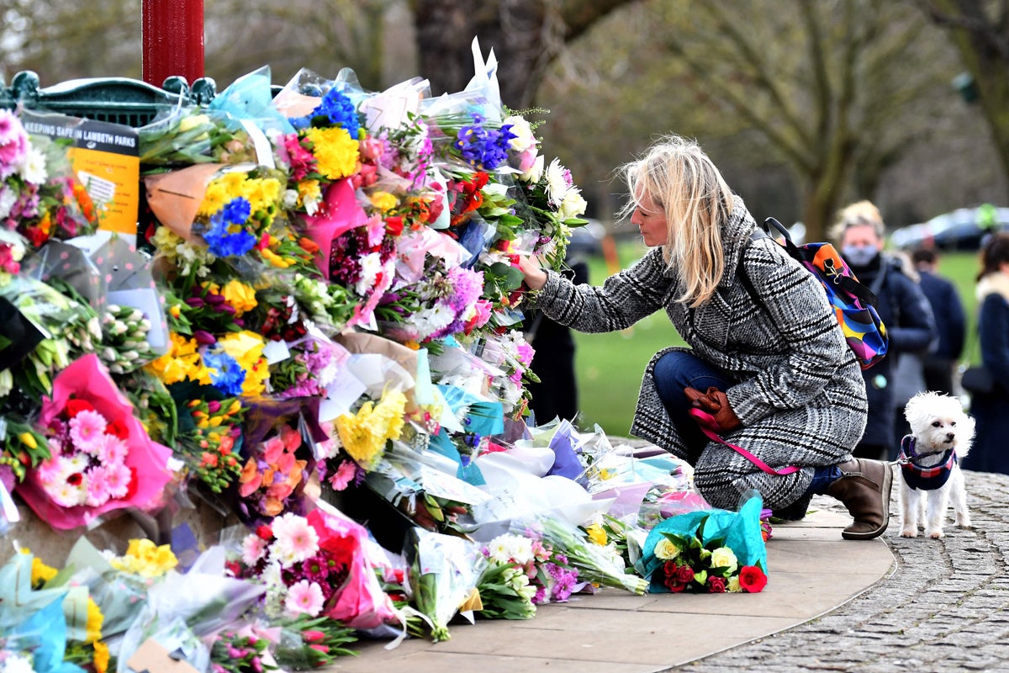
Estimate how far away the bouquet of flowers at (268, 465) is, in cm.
814.8
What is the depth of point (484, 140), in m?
9.727
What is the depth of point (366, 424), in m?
8.453
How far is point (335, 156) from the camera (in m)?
8.211
